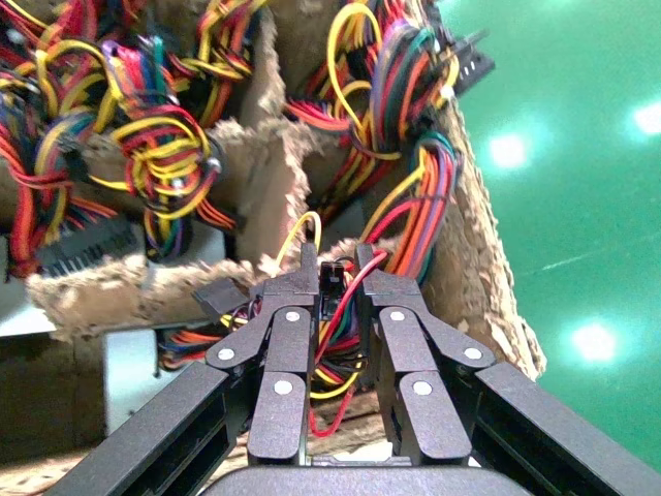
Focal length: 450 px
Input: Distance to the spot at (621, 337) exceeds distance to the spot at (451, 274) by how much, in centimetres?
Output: 102.5 centimetres.
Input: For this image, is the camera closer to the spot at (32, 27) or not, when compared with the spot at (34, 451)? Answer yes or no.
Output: Yes.
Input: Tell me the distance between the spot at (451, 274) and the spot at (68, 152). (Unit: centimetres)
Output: 18.9 centimetres.
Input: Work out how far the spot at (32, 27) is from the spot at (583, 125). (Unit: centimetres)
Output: 163.2 centimetres.
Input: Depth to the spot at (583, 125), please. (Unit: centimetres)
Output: 150.5 centimetres.
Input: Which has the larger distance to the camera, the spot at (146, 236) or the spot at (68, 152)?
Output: The spot at (146, 236).
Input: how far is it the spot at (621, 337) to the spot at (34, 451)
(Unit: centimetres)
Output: 138.5 centimetres.
